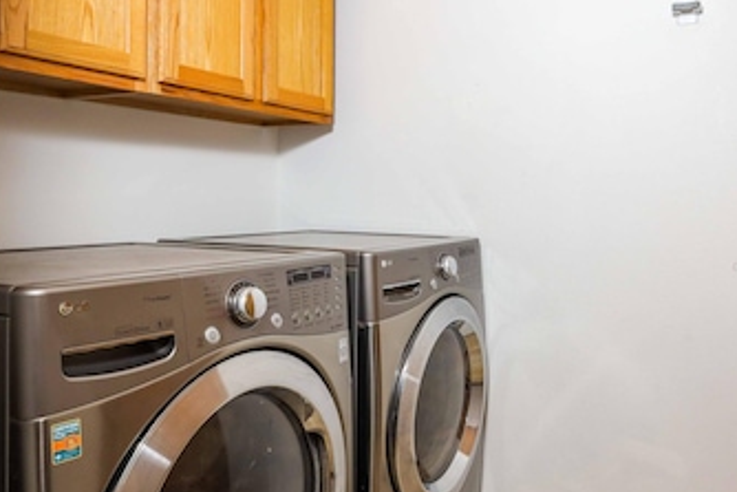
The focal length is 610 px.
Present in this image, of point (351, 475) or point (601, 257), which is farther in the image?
point (601, 257)

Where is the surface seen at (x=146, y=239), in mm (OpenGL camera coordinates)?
(-680, 29, -2035)

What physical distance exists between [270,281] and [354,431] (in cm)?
47

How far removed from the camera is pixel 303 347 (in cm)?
130

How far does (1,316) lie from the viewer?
94cm

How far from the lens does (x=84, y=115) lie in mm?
1852

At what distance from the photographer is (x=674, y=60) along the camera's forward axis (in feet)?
5.49

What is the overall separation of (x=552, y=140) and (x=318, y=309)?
39.4 inches

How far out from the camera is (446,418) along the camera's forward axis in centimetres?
189

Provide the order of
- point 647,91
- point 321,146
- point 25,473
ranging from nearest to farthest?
1. point 25,473
2. point 647,91
3. point 321,146

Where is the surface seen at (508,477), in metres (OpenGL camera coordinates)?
(0.48, -0.77, -2.05)

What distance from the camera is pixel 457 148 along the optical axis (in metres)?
2.06

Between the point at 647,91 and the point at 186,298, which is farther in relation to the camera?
the point at 647,91

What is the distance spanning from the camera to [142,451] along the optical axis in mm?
1019

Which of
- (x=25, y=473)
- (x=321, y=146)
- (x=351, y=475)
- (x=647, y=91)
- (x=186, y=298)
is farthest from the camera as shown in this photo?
(x=321, y=146)

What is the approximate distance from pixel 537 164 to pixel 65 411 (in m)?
1.46

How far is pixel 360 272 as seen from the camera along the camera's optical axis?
148 centimetres

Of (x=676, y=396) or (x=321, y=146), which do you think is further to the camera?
(x=321, y=146)

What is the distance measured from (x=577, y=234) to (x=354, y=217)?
0.83 m

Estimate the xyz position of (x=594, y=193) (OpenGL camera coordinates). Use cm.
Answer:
(71, 17, -183)

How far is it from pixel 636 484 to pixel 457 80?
4.63 feet

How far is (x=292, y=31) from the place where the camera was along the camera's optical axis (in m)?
1.99

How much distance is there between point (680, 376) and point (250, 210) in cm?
159
